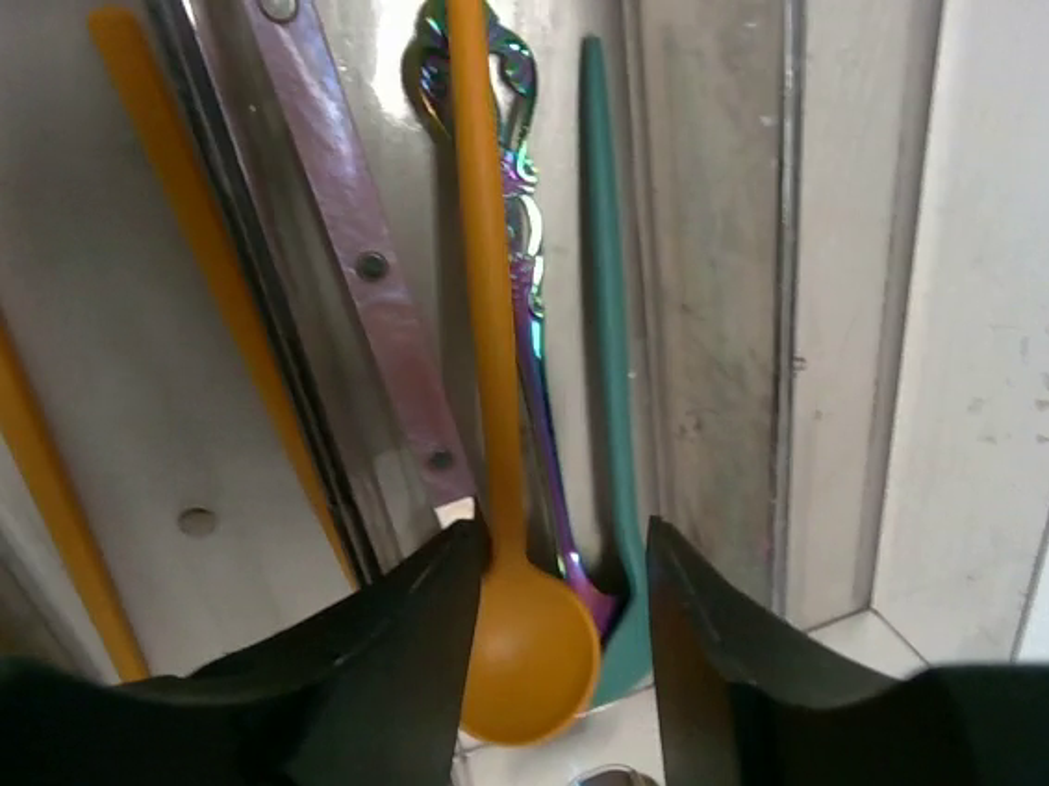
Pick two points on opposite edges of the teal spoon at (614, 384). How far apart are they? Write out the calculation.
Actual size ≈ 15.9 cm
Edges: (608, 96), (622, 695)
Size in pixels = √((622 − 608)² + (695 − 96)²) = 599 px
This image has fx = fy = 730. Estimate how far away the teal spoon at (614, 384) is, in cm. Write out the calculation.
Distance = focal length × actual size ÷ size in pixels = 730 × 15.9 ÷ 599 = 19.4 cm
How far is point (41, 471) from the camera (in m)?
0.149
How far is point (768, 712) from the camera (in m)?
0.051
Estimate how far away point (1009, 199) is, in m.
0.167
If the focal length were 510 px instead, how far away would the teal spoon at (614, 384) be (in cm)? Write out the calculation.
Distance = focal length × actual size ÷ size in pixels = 510 × 15.9 ÷ 599 = 13.5 cm
